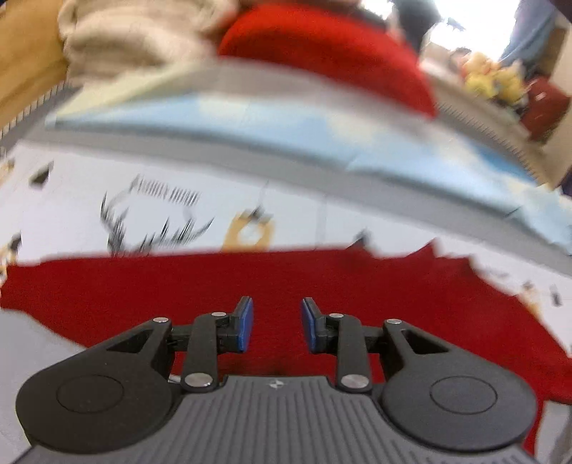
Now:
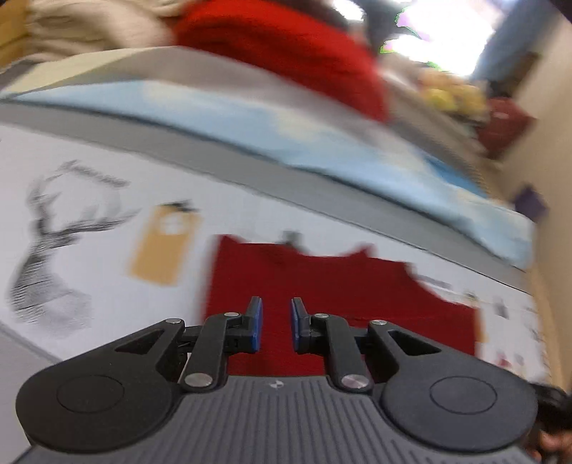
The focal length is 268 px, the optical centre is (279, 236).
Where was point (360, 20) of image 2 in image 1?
[392, 14]
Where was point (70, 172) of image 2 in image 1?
[137, 189]
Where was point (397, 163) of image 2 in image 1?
[450, 157]
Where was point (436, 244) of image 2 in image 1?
[494, 235]
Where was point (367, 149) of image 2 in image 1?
[421, 145]
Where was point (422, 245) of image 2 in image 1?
[481, 237]
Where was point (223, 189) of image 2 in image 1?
[292, 196]
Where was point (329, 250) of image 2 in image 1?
[398, 248]
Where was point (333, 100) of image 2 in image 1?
[382, 100]
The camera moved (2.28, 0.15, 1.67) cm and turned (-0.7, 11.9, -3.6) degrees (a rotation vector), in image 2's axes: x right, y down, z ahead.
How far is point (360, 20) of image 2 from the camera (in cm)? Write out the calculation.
Match in image 1: (392, 14)
Lens distortion: too large to triangulate
Depth by eye ≈ 52.2 cm
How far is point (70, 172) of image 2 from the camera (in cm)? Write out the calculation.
Match in image 1: (137, 189)
Lens distortion: too large to triangulate
Depth by eye ≈ 29.4 cm
